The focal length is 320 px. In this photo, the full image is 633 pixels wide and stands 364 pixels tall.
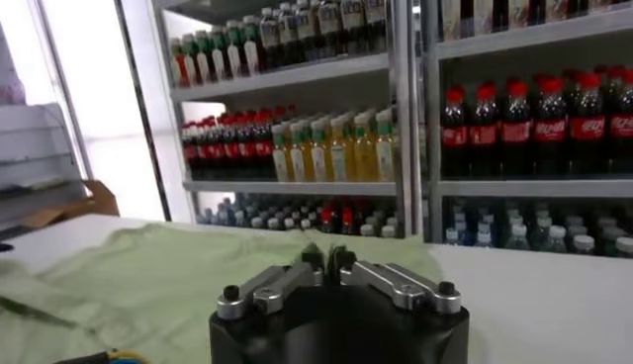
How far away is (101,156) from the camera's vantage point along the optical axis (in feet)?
8.32

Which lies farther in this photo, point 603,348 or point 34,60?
point 34,60

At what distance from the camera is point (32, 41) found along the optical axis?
8.160 ft

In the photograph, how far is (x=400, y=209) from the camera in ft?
2.84

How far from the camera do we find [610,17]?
652 millimetres

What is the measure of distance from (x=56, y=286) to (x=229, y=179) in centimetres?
81.0

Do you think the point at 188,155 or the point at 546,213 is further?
the point at 188,155

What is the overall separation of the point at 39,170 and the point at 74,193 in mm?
312

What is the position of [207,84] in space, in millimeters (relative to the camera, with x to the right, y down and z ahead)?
(-417, -365, 1194)

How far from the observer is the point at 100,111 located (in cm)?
240.2

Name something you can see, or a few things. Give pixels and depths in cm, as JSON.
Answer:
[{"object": "shirt", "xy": [129, 277], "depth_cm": 41.8}]

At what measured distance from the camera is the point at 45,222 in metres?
2.19

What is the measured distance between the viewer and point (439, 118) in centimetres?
87.2

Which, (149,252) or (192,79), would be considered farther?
(192,79)

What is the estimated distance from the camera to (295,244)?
446 mm

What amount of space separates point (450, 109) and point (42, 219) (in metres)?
2.72

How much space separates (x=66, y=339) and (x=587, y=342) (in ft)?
1.46

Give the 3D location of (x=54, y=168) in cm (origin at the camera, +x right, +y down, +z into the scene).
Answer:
(-219.4, -12.2, 265.5)
